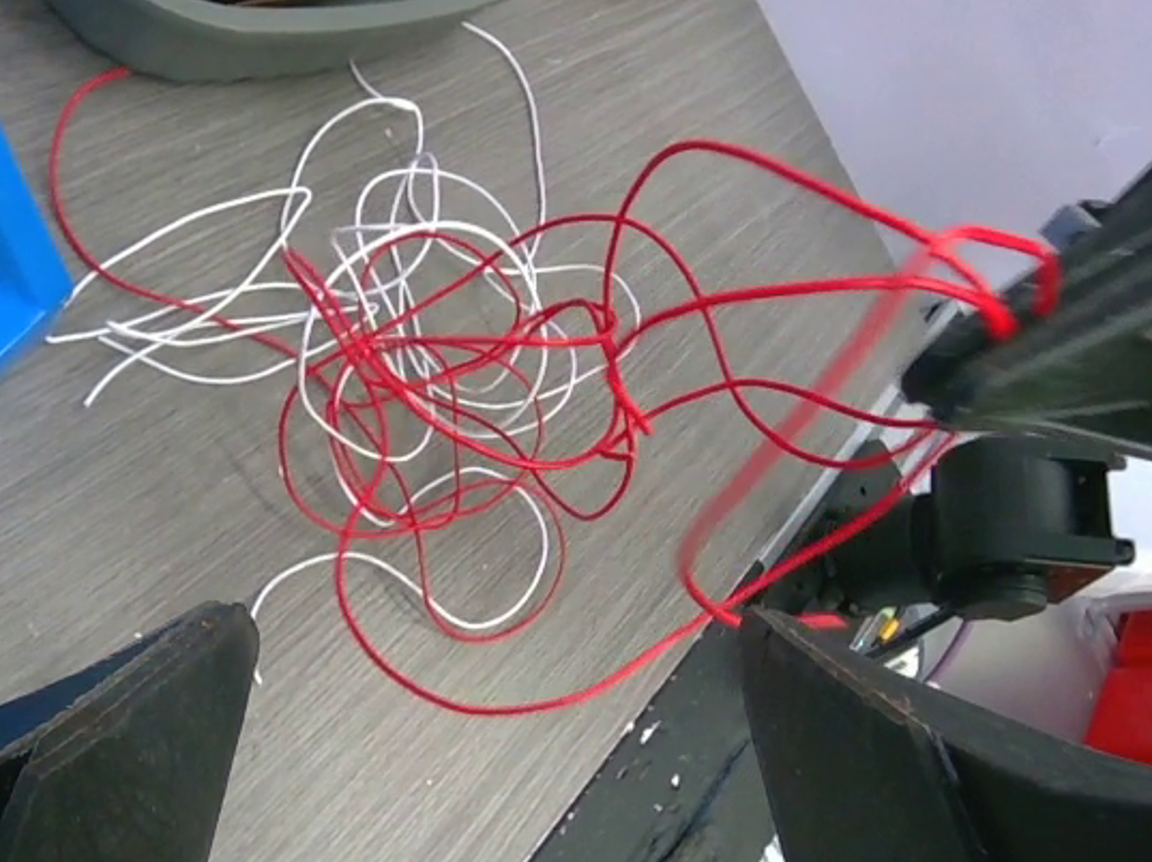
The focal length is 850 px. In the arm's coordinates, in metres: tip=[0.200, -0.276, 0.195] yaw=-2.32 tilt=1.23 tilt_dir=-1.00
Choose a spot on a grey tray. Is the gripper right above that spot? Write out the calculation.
Grey tray: pixel (174, 39)
Where the gripper would land: (204, 687)
Error right in the picture ≈ -0.045 m
Error up in the picture ≈ 0.210 m
Picture right, in the arm's axes = (cos(yaw), sin(yaw)) = (cos(-2.32), sin(-2.32)) = (-0.681, -0.732)
Picture up, in the arm's axes = (-sin(yaw), cos(yaw)) = (0.732, -0.681)
Move = error right × picture right + error up × picture up = -0.045 × (-0.681, -0.732) + 0.210 × (0.732, -0.681) = (0.184, -0.110) m
New position = tip + move = (0.200, -0.276) + (0.184, -0.110) = (0.384, -0.386) m
Distance to move = √(0.184² + (-0.110)²) = 0.214 m
Lined up (within 0.02 m)? 0.214 ≥ 0.02, so no
